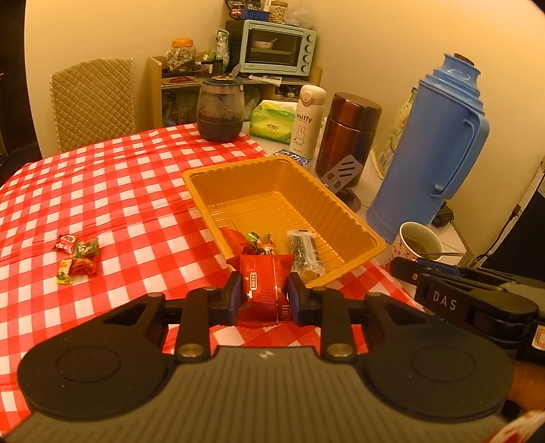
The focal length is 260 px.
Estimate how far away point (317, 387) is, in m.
0.047
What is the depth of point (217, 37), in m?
1.129
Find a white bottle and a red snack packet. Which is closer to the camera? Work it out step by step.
White bottle: at (309, 111), depth ≈ 55.4 cm
Red snack packet: at (264, 274), depth ≈ 13.8 cm
Comparison: 13.8 < 55.4
Answer: red snack packet
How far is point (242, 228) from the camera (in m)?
0.418
